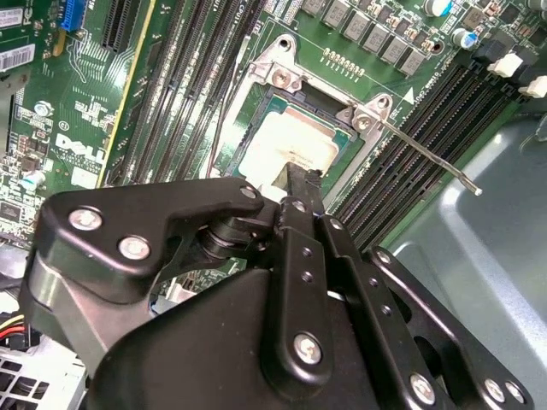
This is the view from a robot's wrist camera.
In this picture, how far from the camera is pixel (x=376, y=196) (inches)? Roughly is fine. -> 8 in
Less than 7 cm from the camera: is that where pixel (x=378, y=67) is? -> no
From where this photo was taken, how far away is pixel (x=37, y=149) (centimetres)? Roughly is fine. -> 18 cm
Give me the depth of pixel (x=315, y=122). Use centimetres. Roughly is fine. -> 17 cm
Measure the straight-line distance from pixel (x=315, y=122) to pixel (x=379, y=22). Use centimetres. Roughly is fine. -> 5 cm
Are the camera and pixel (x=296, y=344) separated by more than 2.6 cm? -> yes
